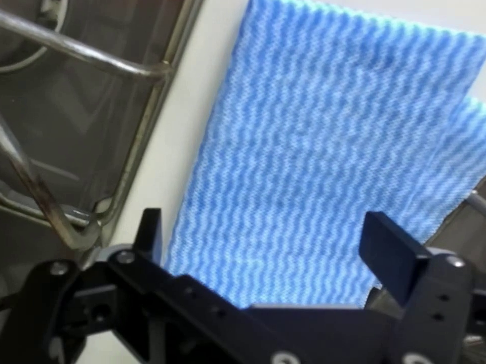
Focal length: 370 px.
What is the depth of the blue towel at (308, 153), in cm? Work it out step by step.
Physical size ≈ 14.5 cm
Opposite edges: (208, 122), (460, 201)
Size in the image = √((460 − 208)² + (201 − 122)²) = 264 px
Depth = focal length × physical size ÷ size in the image = 370 × 14.5 ÷ 264 = 20.3 cm
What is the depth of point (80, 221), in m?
0.226
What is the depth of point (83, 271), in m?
0.114
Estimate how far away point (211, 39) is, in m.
0.176
